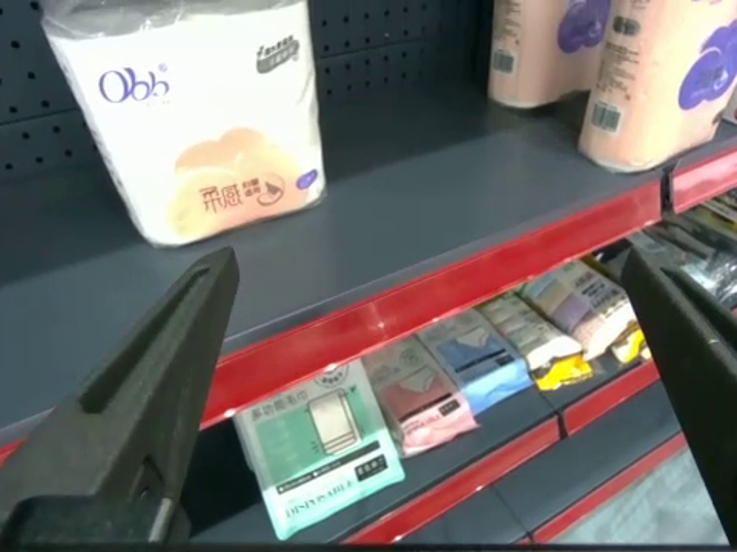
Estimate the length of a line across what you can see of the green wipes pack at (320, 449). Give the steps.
True size ≈ 17.4 cm
Opposite edges: (257, 474), (384, 424)
Apparent size = √((384 - 257)² + (474 - 424)²) = 136 px
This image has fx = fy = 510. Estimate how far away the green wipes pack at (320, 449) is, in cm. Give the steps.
Distance from the camera = focal length · true size / apparent size = 510 · 17.4 / 136 = 65.2 cm
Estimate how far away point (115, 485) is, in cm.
7.2
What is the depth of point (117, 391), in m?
0.085
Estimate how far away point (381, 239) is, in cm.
40.3
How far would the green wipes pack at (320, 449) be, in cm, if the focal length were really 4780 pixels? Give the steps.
Distance from the camera = focal length · true size / apparent size = 4780 · 17.4 / 136 = 611.6 cm
